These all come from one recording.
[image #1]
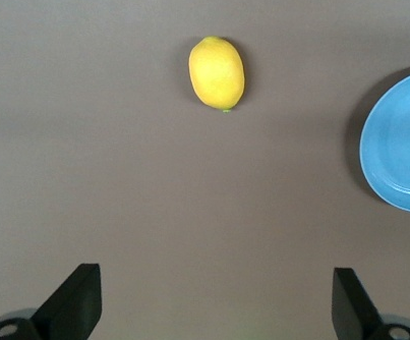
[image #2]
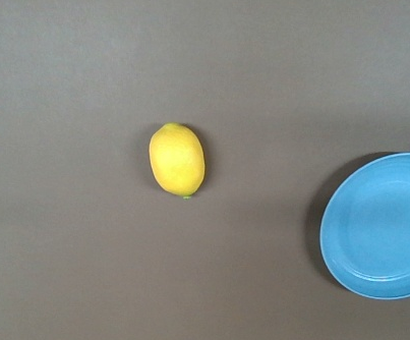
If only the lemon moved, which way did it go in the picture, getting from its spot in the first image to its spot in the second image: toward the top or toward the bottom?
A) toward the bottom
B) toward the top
A)
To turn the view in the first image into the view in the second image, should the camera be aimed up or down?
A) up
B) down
A)
